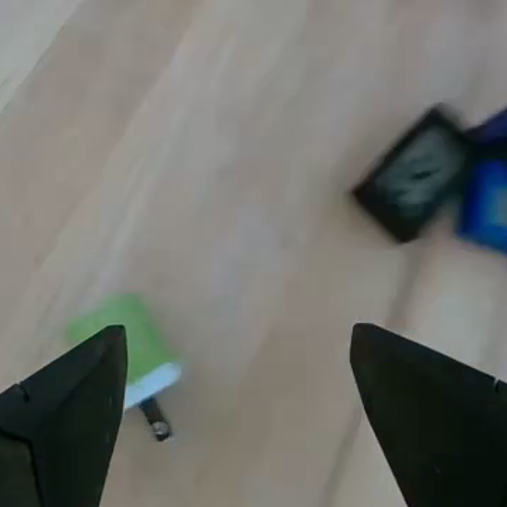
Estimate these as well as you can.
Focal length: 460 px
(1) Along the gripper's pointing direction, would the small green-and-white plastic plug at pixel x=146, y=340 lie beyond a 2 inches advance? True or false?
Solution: False
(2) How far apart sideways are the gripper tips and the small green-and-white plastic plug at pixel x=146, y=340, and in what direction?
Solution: Left 2.6 centimeters
